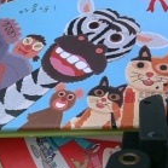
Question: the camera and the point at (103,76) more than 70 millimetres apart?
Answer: yes

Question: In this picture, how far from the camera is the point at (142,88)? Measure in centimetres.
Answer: The z-distance from the camera to the point at (142,88) is 14.1 centimetres.

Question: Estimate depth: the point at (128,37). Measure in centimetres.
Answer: The point at (128,37) has a depth from the camera of 17.2 centimetres.

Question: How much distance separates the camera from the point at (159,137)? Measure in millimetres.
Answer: The camera is separated from the point at (159,137) by 72 millimetres.

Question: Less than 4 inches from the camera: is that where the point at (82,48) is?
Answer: no

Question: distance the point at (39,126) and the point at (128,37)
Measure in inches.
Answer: The Euclidean distance from the point at (39,126) to the point at (128,37) measures 3.2 inches.

